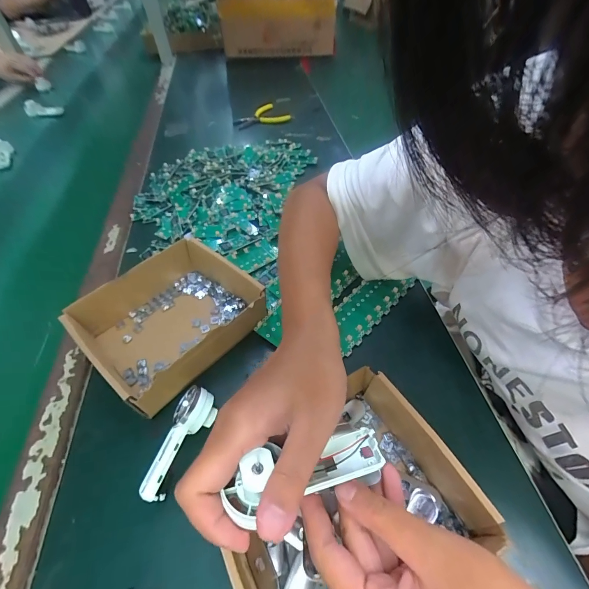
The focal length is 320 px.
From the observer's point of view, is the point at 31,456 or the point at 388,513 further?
the point at 31,456

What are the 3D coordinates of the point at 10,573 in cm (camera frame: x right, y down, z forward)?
(-21.3, 21.0, 23.9)

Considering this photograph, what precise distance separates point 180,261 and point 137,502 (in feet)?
0.854

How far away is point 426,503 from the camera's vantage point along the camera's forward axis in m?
0.247

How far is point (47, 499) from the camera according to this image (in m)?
0.270

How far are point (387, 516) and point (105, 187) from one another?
1.357 metres

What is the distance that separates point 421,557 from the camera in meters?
0.152

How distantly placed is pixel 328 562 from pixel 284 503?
0.157 ft

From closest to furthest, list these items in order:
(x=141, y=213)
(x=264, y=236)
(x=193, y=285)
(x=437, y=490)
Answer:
(x=437, y=490), (x=193, y=285), (x=264, y=236), (x=141, y=213)

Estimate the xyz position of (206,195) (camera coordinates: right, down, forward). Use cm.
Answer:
(-14.3, -16.1, 51.6)

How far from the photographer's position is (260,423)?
0.553ft

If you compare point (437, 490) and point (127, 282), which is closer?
point (437, 490)

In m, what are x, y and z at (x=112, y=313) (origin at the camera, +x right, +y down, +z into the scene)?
(-0.211, 0.022, 0.370)

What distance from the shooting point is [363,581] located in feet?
0.497

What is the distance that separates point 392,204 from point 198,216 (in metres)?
0.308

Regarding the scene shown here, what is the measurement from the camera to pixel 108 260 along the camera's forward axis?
0.451 m

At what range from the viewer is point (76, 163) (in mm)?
1030

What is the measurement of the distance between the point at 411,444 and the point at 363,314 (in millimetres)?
149

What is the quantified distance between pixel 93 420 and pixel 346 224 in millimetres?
326

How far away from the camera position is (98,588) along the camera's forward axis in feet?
0.758

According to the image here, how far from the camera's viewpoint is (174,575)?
0.234 m

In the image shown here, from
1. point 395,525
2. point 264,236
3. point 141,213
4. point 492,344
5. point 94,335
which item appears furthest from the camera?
point 141,213

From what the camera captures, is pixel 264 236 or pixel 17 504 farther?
pixel 264 236
